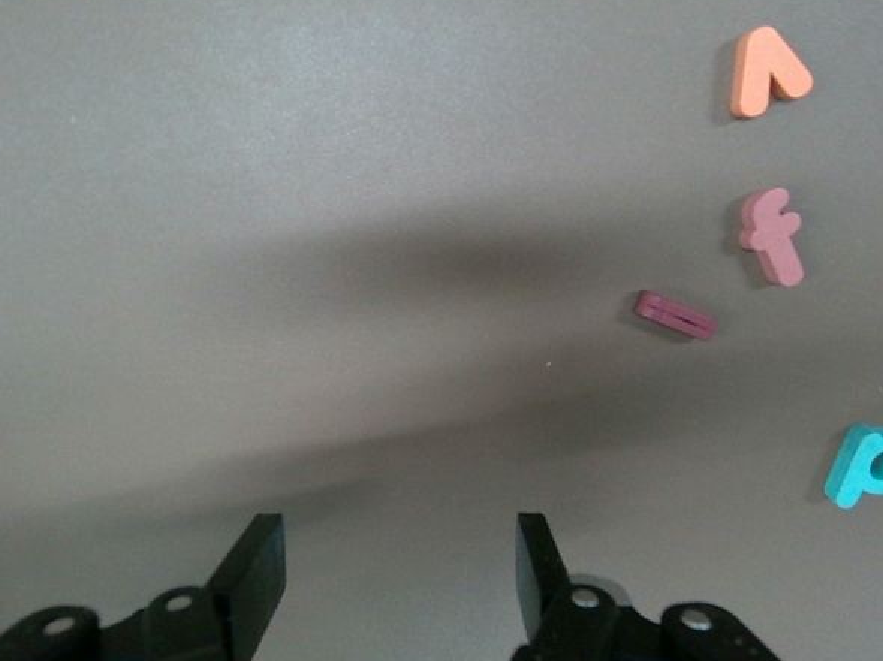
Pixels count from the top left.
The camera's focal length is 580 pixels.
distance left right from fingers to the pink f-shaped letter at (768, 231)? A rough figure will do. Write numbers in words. Right: one hundred eighteen millimetres
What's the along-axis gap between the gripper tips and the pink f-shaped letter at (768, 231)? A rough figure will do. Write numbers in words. Thirty-one millimetres
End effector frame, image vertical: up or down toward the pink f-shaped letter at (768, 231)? Up
